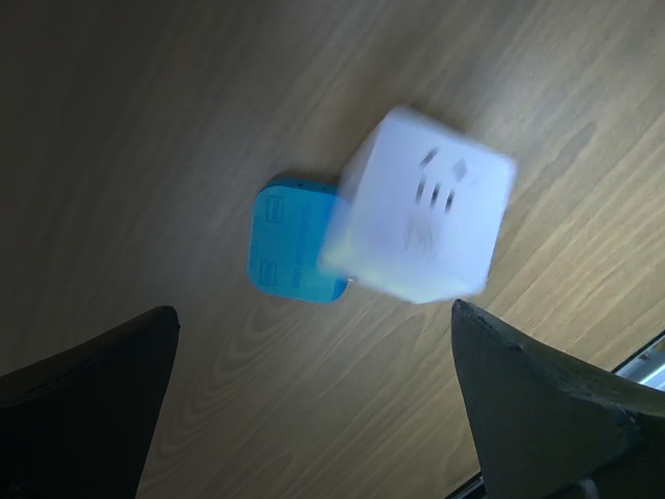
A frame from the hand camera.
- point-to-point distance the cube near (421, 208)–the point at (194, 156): 14 centimeters
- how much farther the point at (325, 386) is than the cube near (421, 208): 13 centimeters
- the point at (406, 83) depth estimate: 24 centimeters
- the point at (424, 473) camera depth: 34 centimeters
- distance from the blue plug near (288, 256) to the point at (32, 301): 18 centimeters
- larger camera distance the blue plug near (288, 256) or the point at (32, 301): the point at (32, 301)
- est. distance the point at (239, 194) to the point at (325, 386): 14 centimeters
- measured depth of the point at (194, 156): 26 centimeters
